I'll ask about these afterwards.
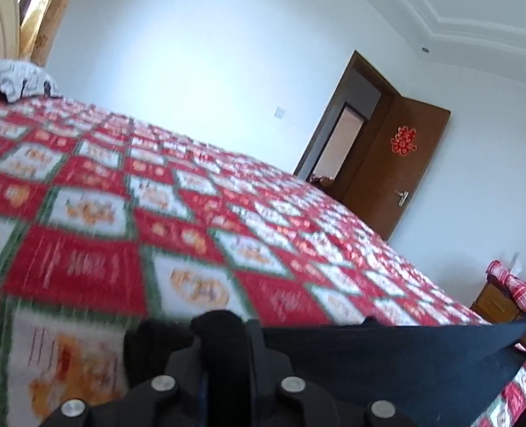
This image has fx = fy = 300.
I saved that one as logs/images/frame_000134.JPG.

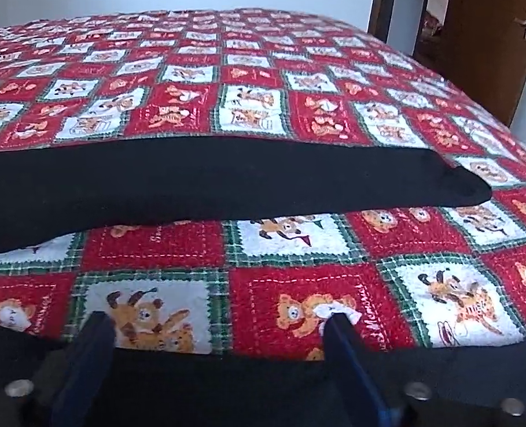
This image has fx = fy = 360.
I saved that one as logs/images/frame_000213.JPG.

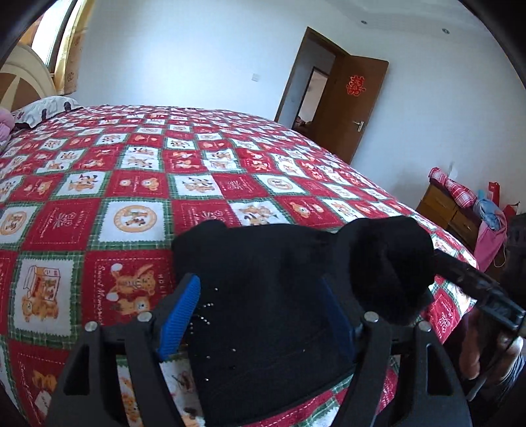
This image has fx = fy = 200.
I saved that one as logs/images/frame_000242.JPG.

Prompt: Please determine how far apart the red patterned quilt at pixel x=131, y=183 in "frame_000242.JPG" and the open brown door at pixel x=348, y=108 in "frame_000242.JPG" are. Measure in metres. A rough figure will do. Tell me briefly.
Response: Best guess: 2.7 meters.

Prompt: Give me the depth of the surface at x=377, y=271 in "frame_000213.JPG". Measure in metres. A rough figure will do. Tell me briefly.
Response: Looks like 0.2 meters.

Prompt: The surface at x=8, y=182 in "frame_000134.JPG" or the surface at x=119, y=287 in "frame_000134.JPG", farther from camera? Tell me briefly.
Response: My answer is the surface at x=8, y=182 in "frame_000134.JPG".

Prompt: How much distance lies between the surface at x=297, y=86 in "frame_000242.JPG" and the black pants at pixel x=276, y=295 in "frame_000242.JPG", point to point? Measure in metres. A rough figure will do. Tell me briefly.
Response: Straight line: 4.4 meters.

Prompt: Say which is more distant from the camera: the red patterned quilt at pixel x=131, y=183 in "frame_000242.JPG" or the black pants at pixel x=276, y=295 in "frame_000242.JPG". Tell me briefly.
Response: The red patterned quilt is more distant.

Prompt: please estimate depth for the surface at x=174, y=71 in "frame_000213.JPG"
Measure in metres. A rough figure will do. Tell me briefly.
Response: Somewhere near 0.5 meters.

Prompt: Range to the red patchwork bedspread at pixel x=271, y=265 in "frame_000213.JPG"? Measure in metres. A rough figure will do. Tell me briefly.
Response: 0.2 meters or so.

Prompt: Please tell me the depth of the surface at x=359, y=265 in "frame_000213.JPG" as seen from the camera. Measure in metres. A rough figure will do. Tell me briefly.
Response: I'd estimate 0.2 meters.

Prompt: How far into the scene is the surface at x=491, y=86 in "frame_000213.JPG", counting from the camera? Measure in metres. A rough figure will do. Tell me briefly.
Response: Looks like 1.9 meters.

